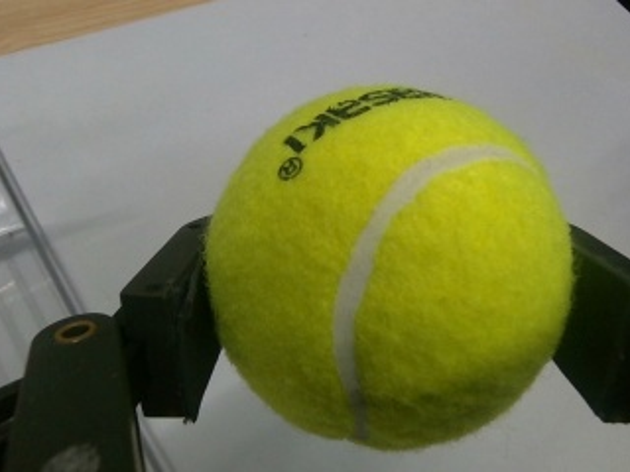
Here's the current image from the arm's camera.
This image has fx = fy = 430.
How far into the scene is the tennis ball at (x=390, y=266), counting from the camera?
5.8 centimeters, roughly.

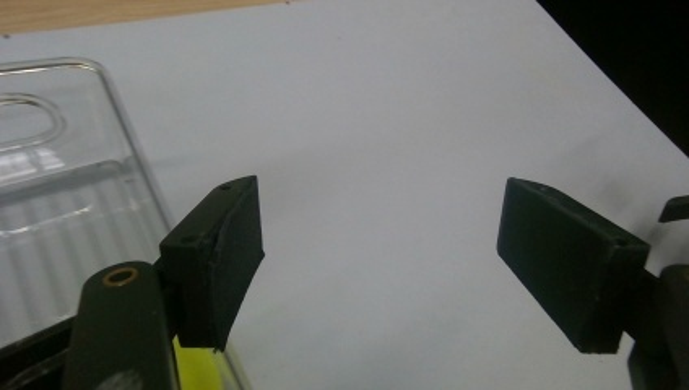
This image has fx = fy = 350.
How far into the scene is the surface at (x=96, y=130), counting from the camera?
21.1 centimeters, roughly.

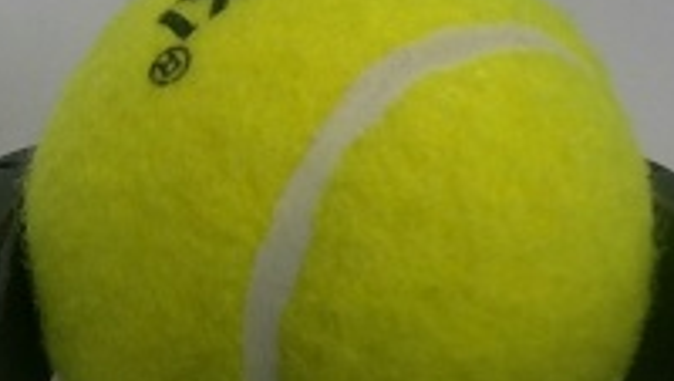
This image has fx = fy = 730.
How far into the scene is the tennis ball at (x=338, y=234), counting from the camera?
6.0 centimeters, roughly.

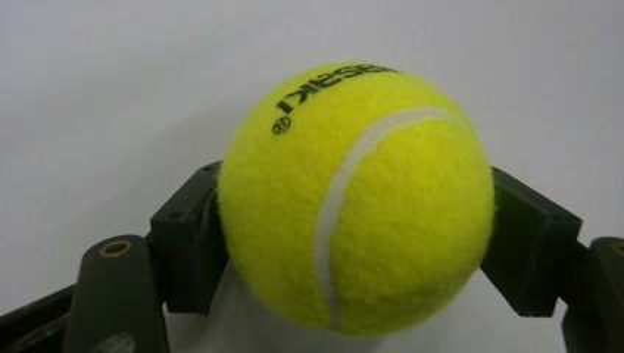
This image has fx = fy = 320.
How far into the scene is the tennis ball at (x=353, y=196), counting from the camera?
5.8 centimeters, roughly.

